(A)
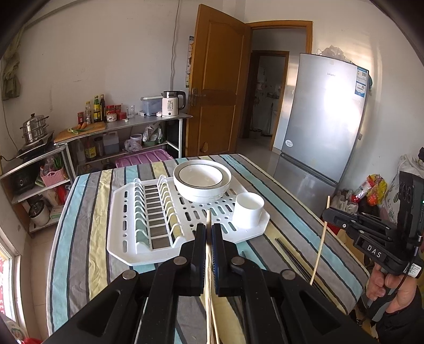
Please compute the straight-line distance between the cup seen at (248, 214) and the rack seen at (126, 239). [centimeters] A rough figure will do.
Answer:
Around 28 centimeters.
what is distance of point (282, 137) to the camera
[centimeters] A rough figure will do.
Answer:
It's about 287 centimeters away.
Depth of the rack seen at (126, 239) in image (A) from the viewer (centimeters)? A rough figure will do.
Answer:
30 centimeters.
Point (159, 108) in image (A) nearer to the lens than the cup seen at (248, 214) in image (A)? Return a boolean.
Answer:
false
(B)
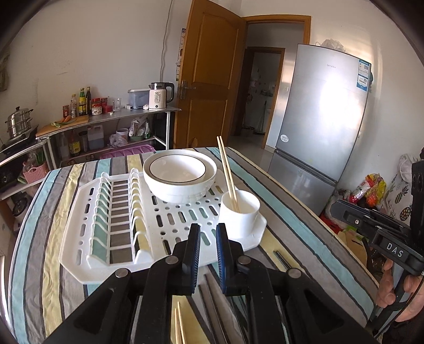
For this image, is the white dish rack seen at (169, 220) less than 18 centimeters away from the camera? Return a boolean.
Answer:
false
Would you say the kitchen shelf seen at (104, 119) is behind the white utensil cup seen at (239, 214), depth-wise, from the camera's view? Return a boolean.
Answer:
true
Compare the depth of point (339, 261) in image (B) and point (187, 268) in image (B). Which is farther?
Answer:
That would be point (339, 261) in image (B).
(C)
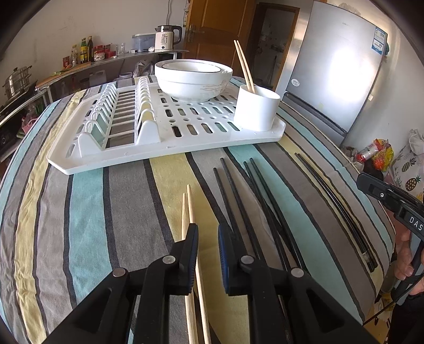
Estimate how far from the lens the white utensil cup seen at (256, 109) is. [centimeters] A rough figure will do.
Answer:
23 centimeters from the camera.
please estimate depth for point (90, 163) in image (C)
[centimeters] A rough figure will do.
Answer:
Looks like 15 centimeters.
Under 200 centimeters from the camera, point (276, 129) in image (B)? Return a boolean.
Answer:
false
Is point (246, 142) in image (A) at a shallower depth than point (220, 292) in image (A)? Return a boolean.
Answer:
false
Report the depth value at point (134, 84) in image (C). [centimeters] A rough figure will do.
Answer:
38 centimeters or so.
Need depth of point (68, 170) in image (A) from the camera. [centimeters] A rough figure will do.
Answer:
Close to 89 centimeters.
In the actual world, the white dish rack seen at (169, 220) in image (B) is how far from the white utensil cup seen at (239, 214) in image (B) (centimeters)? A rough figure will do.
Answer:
approx 14 centimeters
